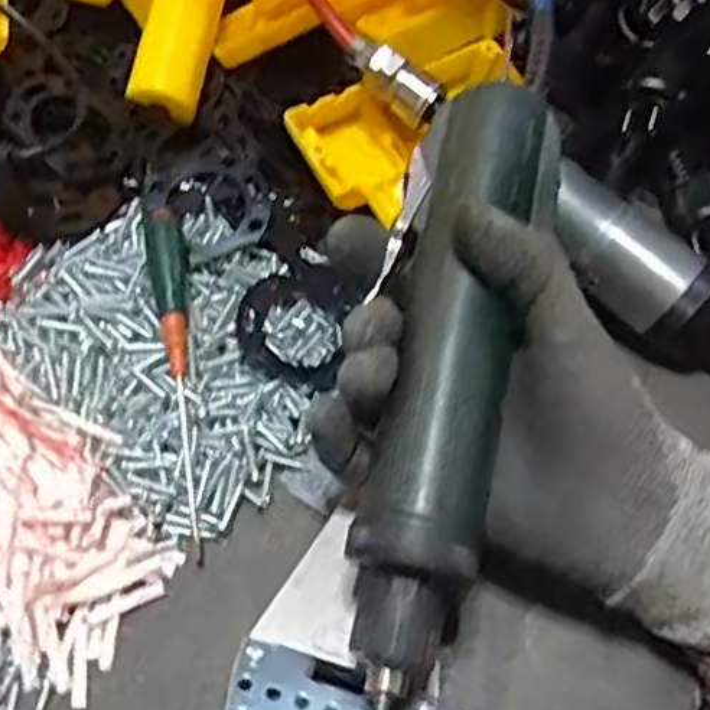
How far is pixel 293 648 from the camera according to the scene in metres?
0.29

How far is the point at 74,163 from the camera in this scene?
393 millimetres

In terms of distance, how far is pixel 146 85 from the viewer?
39.3 centimetres

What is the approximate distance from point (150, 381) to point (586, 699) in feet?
0.68

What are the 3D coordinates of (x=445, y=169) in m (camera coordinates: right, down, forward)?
(0.032, -0.066, 0.315)

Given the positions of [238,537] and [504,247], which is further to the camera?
[238,537]

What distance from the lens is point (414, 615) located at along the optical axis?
10.41 inches

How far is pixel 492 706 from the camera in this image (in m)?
0.31

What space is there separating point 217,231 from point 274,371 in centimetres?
7.4

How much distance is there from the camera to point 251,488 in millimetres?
351

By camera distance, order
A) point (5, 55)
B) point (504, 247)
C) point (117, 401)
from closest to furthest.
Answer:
point (504, 247) → point (117, 401) → point (5, 55)

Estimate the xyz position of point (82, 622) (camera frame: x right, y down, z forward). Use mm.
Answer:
(-102, 100, 315)

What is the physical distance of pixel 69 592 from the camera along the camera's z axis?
1.037 ft

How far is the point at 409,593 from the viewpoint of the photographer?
26.8 centimetres

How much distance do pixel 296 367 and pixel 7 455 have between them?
124 mm

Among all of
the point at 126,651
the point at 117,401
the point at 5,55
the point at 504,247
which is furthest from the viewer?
the point at 5,55

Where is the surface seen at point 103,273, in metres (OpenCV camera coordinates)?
(-0.112, -0.036, 0.379)

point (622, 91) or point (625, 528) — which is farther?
point (622, 91)

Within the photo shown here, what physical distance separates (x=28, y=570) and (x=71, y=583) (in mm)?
17

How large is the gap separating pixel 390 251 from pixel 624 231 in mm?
120

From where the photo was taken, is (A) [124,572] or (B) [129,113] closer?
(A) [124,572]

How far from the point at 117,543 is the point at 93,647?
0.132 feet

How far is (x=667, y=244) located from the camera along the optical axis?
37.7 centimetres
